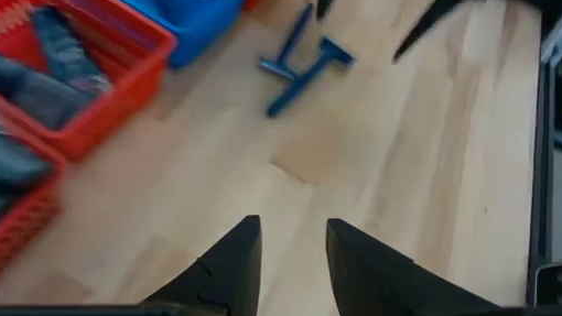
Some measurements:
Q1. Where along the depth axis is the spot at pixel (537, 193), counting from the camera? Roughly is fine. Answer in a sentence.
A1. I'd say 0.37 meters.

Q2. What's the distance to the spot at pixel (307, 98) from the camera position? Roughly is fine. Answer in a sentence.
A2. It's roughly 0.36 meters from the lens.

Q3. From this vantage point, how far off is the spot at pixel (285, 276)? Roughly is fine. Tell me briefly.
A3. Looks like 0.25 meters.

